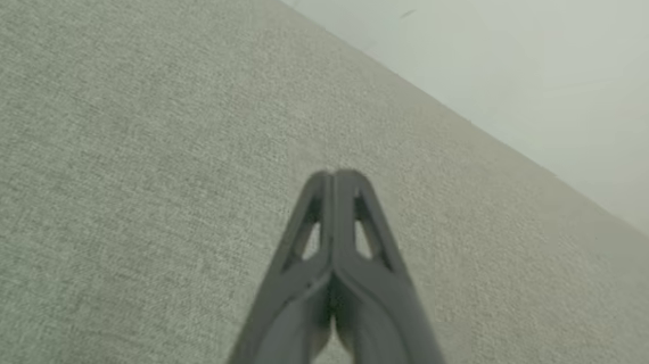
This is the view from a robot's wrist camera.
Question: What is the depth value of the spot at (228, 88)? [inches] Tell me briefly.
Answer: Measured from the camera, the spot at (228, 88) is 10.6 inches away.

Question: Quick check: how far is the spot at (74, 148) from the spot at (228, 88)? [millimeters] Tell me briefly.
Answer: The estimated distance from the spot at (228, 88) to the spot at (74, 148) is 93 millimeters.

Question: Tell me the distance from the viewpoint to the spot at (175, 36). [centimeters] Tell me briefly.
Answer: From the lens, the spot at (175, 36) is about 27.2 centimeters away.

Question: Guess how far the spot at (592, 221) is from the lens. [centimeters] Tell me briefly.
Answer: In this image, the depth of the spot at (592, 221) is roughly 48.5 centimeters.

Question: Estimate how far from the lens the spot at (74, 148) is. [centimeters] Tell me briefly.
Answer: Looking through the camera, the spot at (74, 148) is about 19.3 centimeters away.

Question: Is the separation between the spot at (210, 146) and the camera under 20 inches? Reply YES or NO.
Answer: YES

